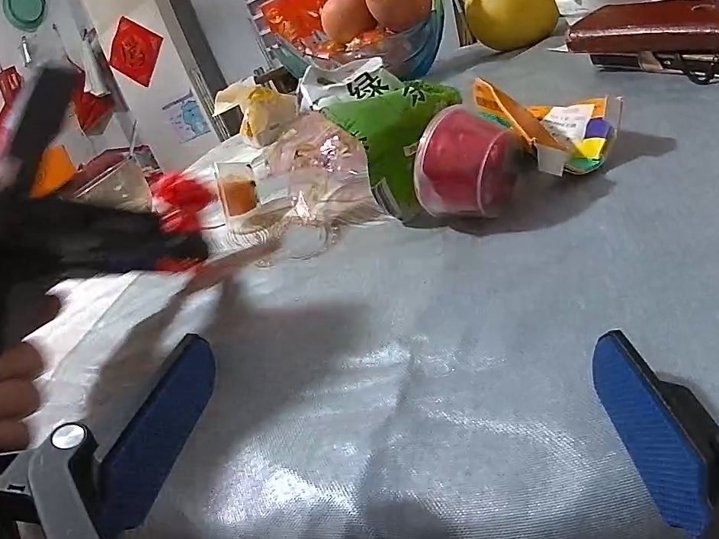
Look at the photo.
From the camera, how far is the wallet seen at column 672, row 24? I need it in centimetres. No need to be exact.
Roughly 28 centimetres from the viewpoint.
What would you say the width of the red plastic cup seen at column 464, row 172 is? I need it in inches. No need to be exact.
2 inches, roughly.
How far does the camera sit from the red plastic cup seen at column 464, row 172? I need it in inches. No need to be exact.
The red plastic cup seen at column 464, row 172 sits about 8 inches away.
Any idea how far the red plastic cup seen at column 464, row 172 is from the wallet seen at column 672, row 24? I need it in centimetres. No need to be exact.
The distance is about 21 centimetres.
